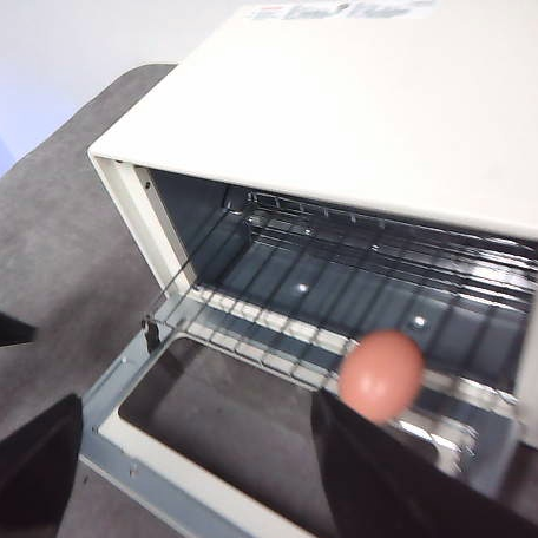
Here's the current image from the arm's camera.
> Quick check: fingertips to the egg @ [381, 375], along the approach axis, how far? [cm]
17.6
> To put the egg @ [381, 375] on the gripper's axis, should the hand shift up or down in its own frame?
down
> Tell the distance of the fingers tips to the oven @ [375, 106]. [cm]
23.9
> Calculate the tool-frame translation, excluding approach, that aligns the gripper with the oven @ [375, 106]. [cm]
10.0 to the right, 5.5 up
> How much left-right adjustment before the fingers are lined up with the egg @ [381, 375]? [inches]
4.4 to the right
